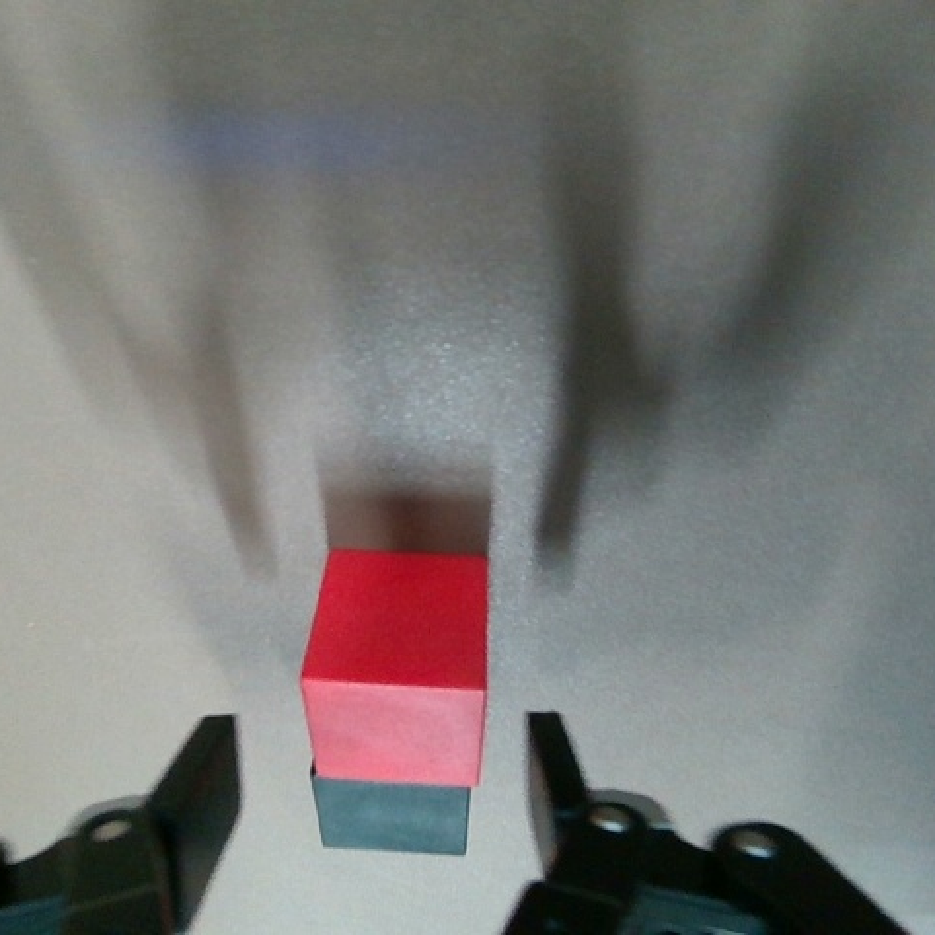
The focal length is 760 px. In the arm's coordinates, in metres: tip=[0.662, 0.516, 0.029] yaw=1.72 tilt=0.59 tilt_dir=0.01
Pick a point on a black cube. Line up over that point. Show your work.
Black cube: at (392, 815)
Going straight down, the gripper lands at: (381, 744)
Offset right in the picture: about 0.002 m
Offset up in the picture: about -0.018 m
Picture right, in the arm's axes = (cos(yaw), sin(yaw)) = (cos(1.72), sin(1.72)) = (-0.149, 0.989)
Picture up, in the arm's axes = (-sin(yaw), cos(yaw)) = (-0.989, -0.149)
Move = offset right * picture right + offset up * picture up = 0.002 * (-0.149, 0.989) + (-0.018) * (-0.989, -0.149) = (0.018, 0.005) m
Goal = tip + move = (0.662, 0.516) + (0.018, 0.005) = (0.680, 0.521) m
Distance to move = sqrt(0.018^2 + 0.005^2) = 0.019 m
Lined up before the move (within 0.02 m)? 0.019 < 0.02, so yes
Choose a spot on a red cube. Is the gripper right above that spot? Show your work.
Red cube: at (392, 653)
Going straight down, the gripper lands at: (381, 744)
Offset right in the picture: about 0.003 m
Offset up in the picture: about 0.029 m
Picture right, in the arm's axes = (cos(yaw), sin(yaw)) = (cos(1.72), sin(1.72)) = (-0.149, 0.989)
Picture up, in the arm's axes = (-sin(yaw), cos(yaw)) = (-0.989, -0.149)
Move = offset right * picture right + offset up * picture up = 0.003 * (-0.149, 0.989) + 0.029 * (-0.989, -0.149) = (-0.029, -0.001) m
Goal = tip + move = (0.662, 0.516) + (-0.029, -0.001) = (0.633, 0.515) m
Distance to move = sqrt((-0.029)^2 + (-0.001)^2) = 0.029 m
Lined up (within 0.02 m)? 0.029 >= 0.02, so no
